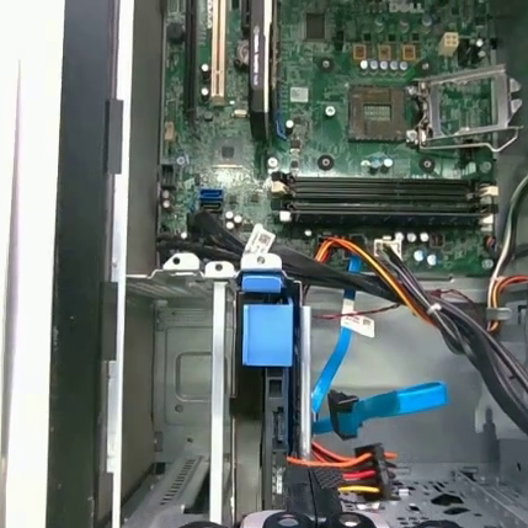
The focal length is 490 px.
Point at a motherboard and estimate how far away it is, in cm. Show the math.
Position in the image: (324, 117)
Edge pixels: (164, 128), (490, 139)
Span in the image = sqrt((490 - 164)**2 + (139 - 128)**2) = 326 px
Physical span ~ 23.5 cm
Depth = focal length * physical span / span in the image = 490 * 23.5 / 326 = 35.3 cm
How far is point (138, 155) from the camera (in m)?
0.285
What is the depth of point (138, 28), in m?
0.291
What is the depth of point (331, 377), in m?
0.296
